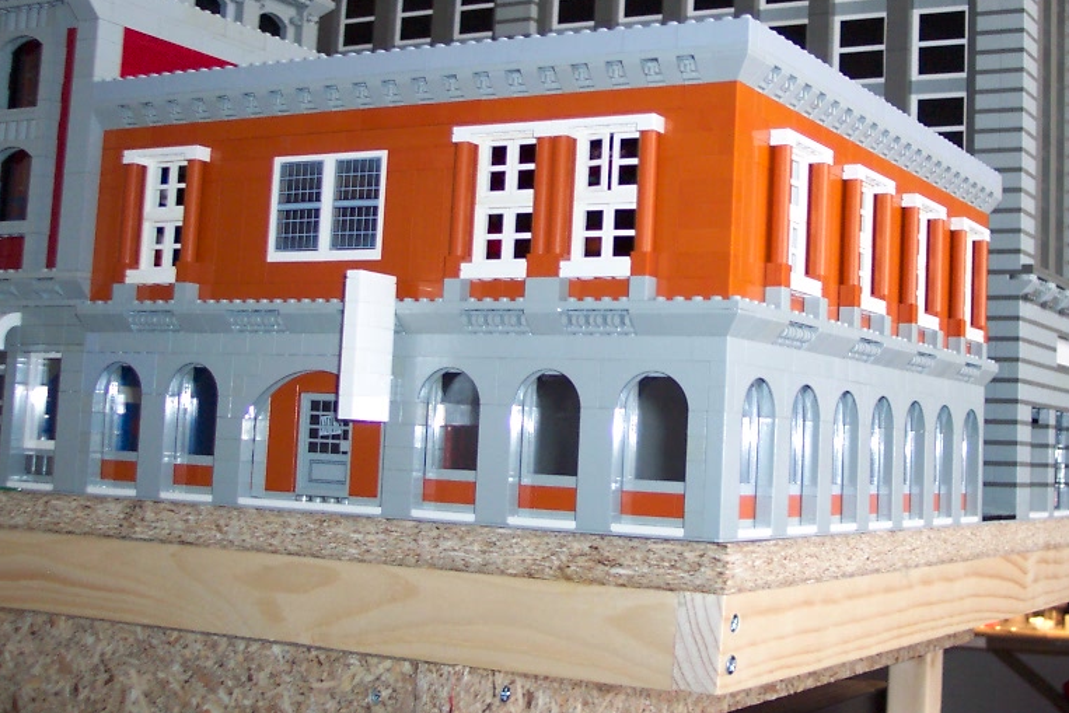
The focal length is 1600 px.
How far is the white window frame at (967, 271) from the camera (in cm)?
88.3
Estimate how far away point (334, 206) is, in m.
0.710
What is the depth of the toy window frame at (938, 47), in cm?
104.7
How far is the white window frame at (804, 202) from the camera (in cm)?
66.3
